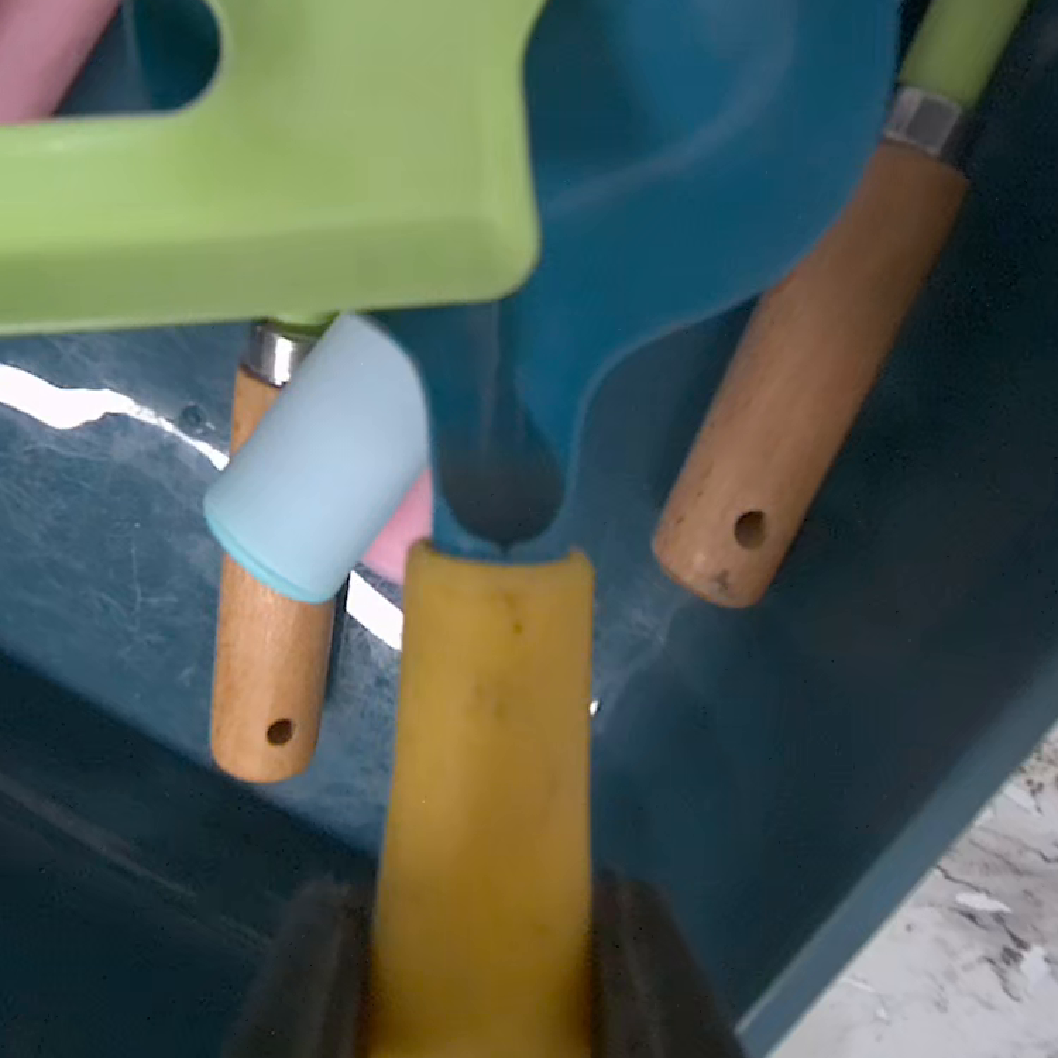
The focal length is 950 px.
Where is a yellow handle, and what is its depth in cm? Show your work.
Position in the image: (478, 1054)
Opposite edges: (375, 904), (590, 904)
Size in the image = 590 - 375 = 215 px
Real size: about 1.9 cm
Depth = focal length * real size / size in the image = 950 * 1.9 / 215 = 8.4 cm
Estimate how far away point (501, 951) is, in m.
0.079
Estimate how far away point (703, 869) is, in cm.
16.4
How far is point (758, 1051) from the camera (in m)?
0.141
